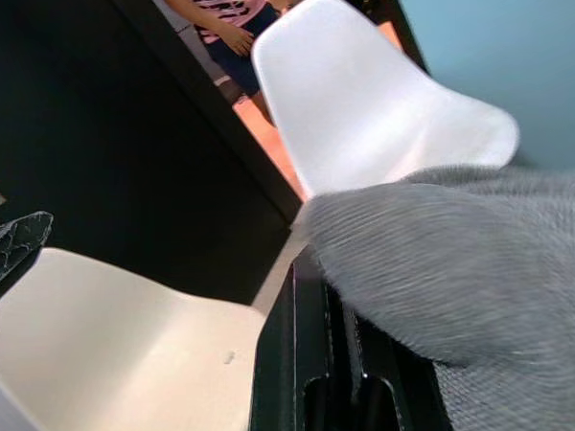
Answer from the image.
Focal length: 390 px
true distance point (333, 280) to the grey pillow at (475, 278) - 24 millimetres
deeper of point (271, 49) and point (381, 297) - Point (271, 49)
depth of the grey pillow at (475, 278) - 59 millimetres
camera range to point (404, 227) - 65 millimetres
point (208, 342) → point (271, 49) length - 666 millimetres
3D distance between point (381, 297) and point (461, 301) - 12 millimetres
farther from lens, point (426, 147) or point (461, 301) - Point (426, 147)
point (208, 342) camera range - 819 millimetres
